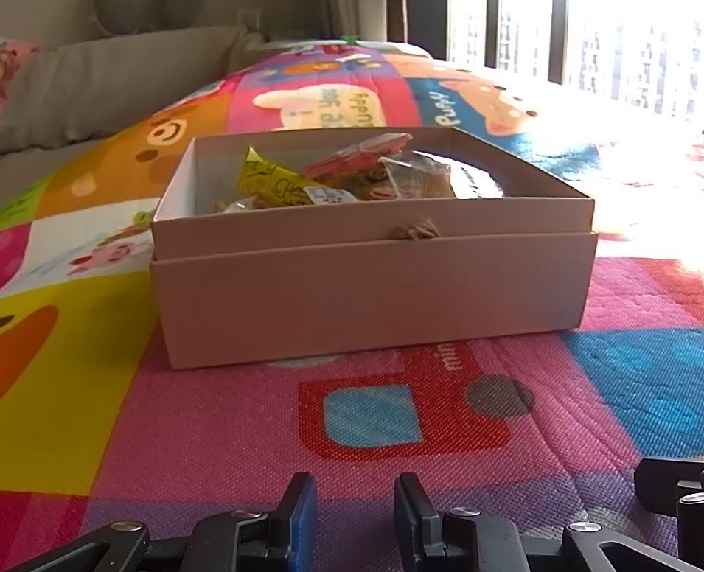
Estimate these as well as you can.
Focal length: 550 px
<question>Distance of the surface at 348,321 from the lens?</question>
<answer>~9.4 inches</answer>
<question>Is it the surface at 262,339 or the surface at 79,521 that's farther from the camera?</question>
<answer>The surface at 262,339</answer>
<question>What's the distance to the surface at 287,301 from the camera position?</question>
<answer>~9.0 inches</answer>
<question>Tell me how far into the scene the surface at 636,167 sits, measured from the camera.</question>
<answer>~22.0 inches</answer>
<question>Tell me: the surface at 611,439 or the surface at 109,278, which is nearer the camera?</question>
<answer>The surface at 611,439</answer>
